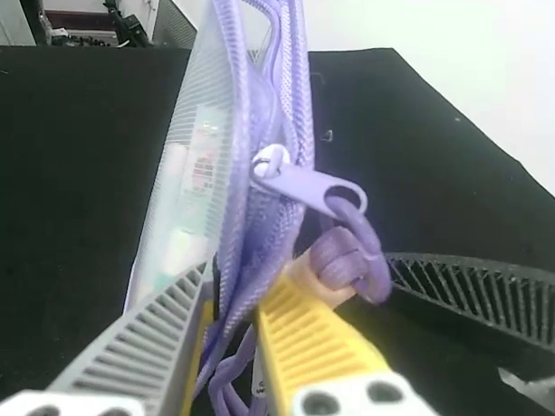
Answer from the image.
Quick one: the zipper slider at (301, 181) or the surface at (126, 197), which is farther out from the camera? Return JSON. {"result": "surface at (126, 197)"}
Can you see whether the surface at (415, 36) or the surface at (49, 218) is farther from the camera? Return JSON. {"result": "surface at (415, 36)"}
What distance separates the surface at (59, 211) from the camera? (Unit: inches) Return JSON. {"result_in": 12.3}
